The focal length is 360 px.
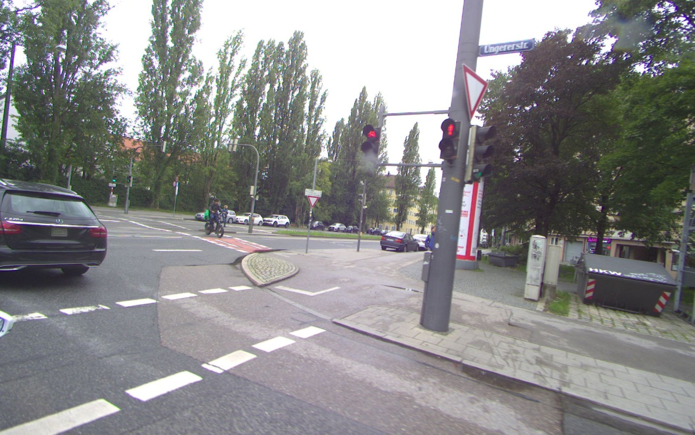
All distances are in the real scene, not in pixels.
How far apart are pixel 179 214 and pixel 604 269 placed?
4132cm

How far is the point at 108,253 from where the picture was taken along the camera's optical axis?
5.54 meters

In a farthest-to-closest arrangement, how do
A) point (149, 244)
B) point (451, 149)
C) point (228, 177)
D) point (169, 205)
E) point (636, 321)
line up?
point (228, 177) > point (169, 205) > point (149, 244) > point (636, 321) > point (451, 149)

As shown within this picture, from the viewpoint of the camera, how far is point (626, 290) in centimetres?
907

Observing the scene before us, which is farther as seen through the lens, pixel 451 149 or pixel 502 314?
pixel 502 314

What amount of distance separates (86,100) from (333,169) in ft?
159

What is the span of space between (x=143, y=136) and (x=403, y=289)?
41892 millimetres

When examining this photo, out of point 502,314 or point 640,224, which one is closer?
point 502,314

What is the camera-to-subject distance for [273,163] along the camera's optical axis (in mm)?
57894

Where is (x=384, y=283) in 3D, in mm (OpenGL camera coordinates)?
(950, -1444, -9563)

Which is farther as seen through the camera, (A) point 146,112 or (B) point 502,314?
(A) point 146,112

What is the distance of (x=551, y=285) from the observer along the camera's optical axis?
979 centimetres

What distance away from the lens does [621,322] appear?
7928mm

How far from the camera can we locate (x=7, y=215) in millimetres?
4554

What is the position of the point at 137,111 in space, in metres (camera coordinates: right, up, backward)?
(-21.77, 11.40, -36.73)

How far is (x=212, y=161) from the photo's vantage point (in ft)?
152

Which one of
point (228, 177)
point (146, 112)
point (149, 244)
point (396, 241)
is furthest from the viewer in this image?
point (228, 177)

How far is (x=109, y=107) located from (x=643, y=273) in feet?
127

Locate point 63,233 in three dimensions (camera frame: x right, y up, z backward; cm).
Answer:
(-401, -9, -501)

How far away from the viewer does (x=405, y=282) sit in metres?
10.00

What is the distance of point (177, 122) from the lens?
38.2 meters

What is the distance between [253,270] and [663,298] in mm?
10104

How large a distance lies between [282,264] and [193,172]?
39.5 meters
